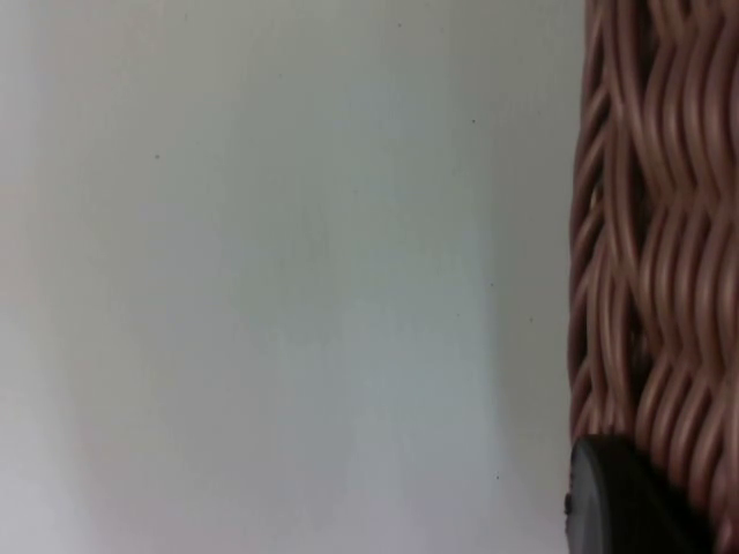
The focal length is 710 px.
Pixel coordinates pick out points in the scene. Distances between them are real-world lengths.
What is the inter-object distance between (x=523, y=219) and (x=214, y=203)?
4.54 inches

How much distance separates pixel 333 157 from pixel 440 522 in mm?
139

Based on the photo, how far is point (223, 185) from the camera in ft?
0.733

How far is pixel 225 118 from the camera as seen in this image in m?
0.222

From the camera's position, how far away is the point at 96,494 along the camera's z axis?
0.217m

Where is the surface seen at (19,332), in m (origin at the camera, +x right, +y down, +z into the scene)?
(-0.102, 0.012, 0.205)

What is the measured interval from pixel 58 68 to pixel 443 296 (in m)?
0.143

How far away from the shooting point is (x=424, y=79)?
0.246 m

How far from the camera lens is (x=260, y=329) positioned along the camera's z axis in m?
0.232

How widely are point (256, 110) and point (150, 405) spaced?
0.323 ft

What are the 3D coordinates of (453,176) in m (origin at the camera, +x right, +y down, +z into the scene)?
(0.028, -0.041, 0.254)

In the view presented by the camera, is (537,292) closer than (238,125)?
No

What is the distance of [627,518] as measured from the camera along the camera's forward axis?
114mm

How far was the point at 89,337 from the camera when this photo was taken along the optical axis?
212 millimetres

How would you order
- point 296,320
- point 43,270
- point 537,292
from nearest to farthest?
point 43,270
point 296,320
point 537,292

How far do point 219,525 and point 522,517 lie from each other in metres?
0.118

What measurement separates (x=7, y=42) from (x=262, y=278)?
98 millimetres

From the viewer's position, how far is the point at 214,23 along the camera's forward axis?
21.8 centimetres

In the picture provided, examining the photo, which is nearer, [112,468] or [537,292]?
[112,468]

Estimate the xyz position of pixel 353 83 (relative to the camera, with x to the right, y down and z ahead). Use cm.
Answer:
(-0.7, -6.9, 23.7)

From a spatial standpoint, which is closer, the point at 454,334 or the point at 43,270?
the point at 43,270

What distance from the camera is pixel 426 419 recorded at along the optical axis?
0.258m

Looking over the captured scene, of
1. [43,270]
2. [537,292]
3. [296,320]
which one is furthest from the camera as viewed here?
[537,292]
